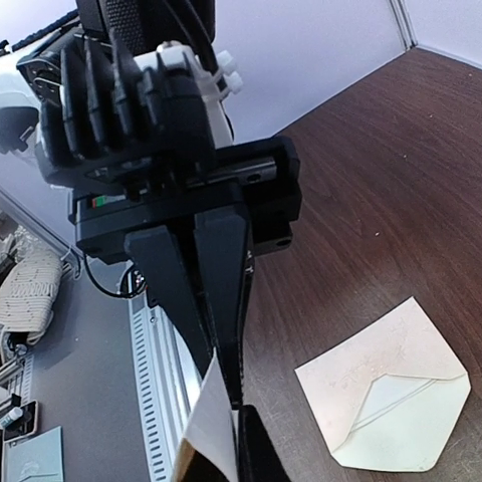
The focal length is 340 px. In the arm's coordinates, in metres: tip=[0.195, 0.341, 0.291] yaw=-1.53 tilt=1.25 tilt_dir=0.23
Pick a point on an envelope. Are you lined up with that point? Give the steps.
Envelope: at (388, 392)
Going straight down, the gripper lands at: (373, 466)
Error right in the picture ≈ 0.028 m
Error up in the picture ≈ 0.074 m
Picture right, in the arm's axes = (cos(yaw), sin(yaw)) = (cos(-1.53), sin(-1.53)) = (0.041, -0.999)
Picture up, in the arm's axes = (-sin(yaw), cos(yaw)) = (0.999, 0.041)
Move = error right × picture right + error up × picture up = 0.028 × (0.041, -0.999) + 0.074 × (0.999, 0.041) = (0.075, -0.025) m
New position = tip + move = (0.195, 0.341) + (0.075, -0.025) = (0.270, 0.316) m
Length of the move = √(0.075² + (-0.025)²) = 0.079 m
Lined up (within 0.02 m)? 0.079 ≥ 0.02, so no
